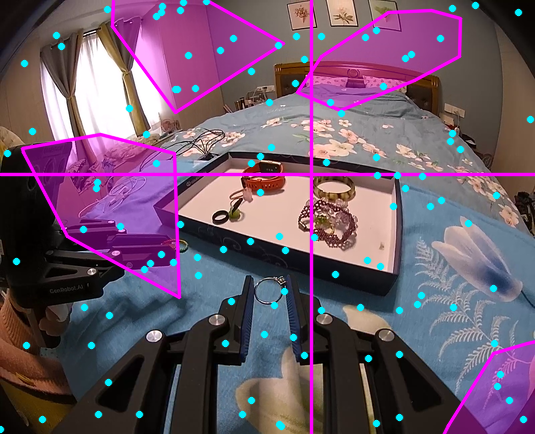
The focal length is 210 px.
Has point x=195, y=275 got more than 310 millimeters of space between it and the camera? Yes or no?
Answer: no
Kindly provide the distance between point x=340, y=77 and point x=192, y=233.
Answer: approximately 2143 millimeters
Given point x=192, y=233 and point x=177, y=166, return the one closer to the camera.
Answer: point x=192, y=233
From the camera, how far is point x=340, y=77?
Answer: approximately 1517 millimeters
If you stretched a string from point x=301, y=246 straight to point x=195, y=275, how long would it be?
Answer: approximately 112 millimeters
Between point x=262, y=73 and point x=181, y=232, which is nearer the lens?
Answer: point x=181, y=232
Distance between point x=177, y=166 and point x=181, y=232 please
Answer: approximately 268 millimeters
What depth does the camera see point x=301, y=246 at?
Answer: approximately 208 millimeters
